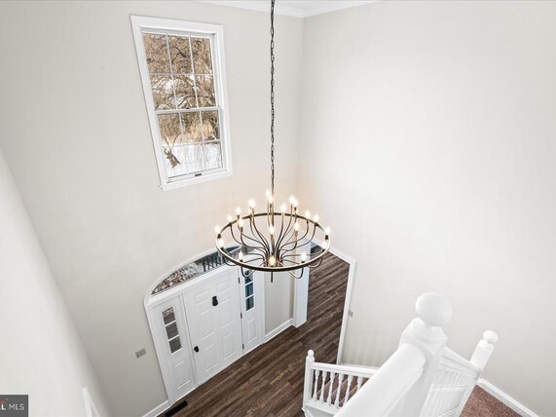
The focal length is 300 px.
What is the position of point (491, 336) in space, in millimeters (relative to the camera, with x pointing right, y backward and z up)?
(1604, -2262, -964)

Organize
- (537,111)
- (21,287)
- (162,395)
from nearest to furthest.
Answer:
(21,287), (537,111), (162,395)

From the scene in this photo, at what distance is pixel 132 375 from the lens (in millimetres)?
4030

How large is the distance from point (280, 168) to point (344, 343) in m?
3.07

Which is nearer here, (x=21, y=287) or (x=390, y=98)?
(x=21, y=287)

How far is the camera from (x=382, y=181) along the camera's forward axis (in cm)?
359

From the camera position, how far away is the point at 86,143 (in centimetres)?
286

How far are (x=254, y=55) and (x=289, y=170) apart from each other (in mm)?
1759

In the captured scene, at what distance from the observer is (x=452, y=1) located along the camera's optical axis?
101 inches

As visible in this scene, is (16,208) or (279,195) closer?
(16,208)

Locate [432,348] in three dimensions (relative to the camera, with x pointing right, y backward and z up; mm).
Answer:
(548, -1061, -495)

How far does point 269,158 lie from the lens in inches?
171

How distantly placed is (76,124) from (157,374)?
11.8 feet

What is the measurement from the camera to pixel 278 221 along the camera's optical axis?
4899 mm

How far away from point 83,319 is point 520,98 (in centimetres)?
476

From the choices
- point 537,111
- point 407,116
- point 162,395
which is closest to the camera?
point 537,111

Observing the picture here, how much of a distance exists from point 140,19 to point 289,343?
18.2ft

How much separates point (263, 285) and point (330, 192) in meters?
2.16

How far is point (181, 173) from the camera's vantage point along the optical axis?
3709mm

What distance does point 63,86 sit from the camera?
2.61 m

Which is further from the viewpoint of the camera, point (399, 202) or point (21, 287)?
point (399, 202)

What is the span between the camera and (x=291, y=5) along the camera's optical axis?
144 inches

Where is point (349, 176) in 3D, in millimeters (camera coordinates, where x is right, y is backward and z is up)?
(953, -3999, 424)
